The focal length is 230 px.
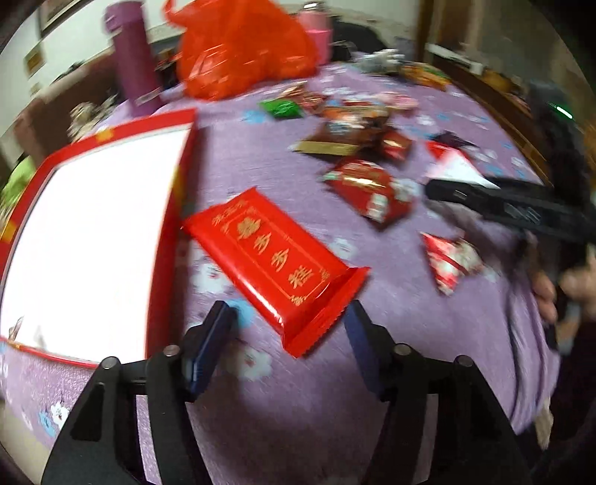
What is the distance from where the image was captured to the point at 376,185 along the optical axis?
0.15 m

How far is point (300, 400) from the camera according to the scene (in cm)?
9.9

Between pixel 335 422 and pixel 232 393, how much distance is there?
56 millimetres

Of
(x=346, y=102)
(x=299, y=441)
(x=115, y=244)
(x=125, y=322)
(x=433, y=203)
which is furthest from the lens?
(x=346, y=102)

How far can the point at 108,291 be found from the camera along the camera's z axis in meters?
0.12

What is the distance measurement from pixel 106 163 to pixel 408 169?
350 mm

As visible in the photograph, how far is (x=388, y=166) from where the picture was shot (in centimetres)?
20.9

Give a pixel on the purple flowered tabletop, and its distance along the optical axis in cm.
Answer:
(428, 326), 12.0 cm

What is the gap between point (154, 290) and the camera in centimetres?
11.0

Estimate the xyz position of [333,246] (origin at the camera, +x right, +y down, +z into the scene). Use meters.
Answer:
(0.032, 0.001, 0.156)

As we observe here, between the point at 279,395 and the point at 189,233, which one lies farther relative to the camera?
the point at 189,233

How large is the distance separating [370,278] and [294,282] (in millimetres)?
53

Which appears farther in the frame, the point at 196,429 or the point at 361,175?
the point at 361,175

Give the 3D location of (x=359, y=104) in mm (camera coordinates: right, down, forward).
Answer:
(94, -181, 248)

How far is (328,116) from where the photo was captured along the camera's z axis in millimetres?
188

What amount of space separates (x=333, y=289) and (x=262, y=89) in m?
0.34

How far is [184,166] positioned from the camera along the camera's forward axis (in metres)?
0.18

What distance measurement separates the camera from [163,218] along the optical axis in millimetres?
131
